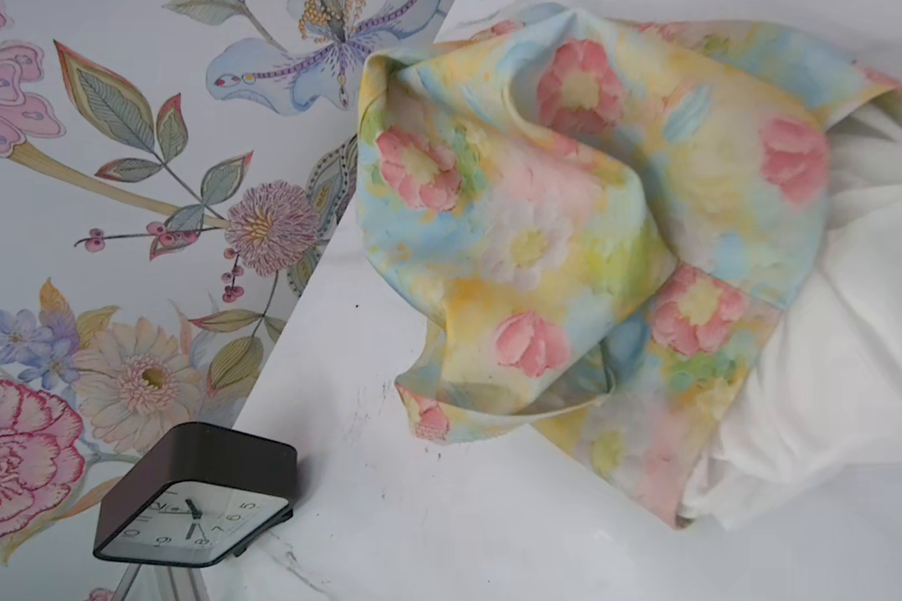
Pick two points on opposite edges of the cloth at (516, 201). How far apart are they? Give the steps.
Real size ≈ 21.9 cm
Endpoints: (360, 146), (793, 298)
Size in pixels = √((793 − 360)² + (298 − 146)²) = 459 px
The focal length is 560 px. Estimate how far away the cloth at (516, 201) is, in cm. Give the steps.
Distance from the camera = focal length × real size ÷ size in pixels = 560 × 21.9 ÷ 459 = 26.7 cm
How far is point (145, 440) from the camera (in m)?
0.578
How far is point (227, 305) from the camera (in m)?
0.565
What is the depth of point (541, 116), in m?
0.251
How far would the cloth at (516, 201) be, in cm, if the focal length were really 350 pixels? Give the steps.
Distance from the camera = focal length × real size ÷ size in pixels = 350 × 21.9 ÷ 459 = 16.7 cm
